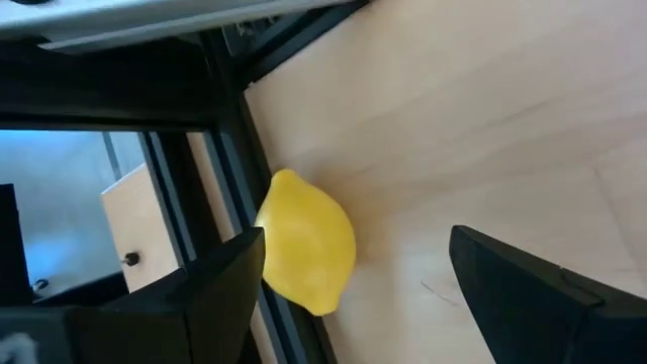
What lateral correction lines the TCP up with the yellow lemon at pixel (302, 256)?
Roughly 2.0 centimeters left for the yellow lemon at pixel (302, 256).
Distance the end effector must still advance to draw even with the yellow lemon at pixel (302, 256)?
The yellow lemon at pixel (302, 256) is 1.7 centimeters ahead.
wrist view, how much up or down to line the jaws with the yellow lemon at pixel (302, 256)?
Estimate: 1.8 centimeters down.
